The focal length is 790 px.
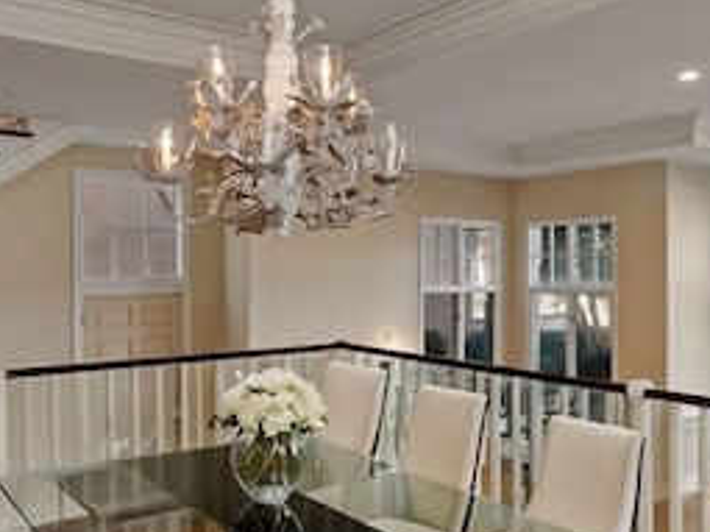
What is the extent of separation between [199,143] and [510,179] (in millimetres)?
5975

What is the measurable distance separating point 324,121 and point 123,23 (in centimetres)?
200

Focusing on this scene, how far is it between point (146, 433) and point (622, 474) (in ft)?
14.7

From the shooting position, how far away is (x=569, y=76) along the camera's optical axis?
187 inches

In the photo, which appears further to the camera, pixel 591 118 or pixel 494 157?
pixel 494 157

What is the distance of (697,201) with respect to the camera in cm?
720

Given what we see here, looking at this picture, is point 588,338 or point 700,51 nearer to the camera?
point 700,51

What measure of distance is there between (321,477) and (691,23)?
105 inches

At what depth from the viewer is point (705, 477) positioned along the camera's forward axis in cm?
313

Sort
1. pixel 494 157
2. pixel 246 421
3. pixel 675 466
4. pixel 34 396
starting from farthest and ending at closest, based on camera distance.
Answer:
pixel 494 157 > pixel 34 396 > pixel 675 466 > pixel 246 421

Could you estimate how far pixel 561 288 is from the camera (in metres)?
7.89

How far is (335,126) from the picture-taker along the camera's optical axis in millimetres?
2537

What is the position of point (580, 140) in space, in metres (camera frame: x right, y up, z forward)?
(1.96, 1.07, 6.90)

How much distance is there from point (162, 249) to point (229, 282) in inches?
25.2

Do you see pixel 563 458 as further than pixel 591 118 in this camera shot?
No

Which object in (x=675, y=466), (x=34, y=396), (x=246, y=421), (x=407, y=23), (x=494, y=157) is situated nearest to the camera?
(x=246, y=421)

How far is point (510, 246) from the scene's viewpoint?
27.5 ft

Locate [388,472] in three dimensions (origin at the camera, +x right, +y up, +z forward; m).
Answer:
(0.14, -0.87, 3.25)

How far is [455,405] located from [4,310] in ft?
12.7

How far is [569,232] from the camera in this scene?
7821 mm

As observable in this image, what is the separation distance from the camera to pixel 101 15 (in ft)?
13.0

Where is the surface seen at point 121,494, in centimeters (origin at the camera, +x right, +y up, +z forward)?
(-91, -90, 304)

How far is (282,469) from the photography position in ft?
8.73
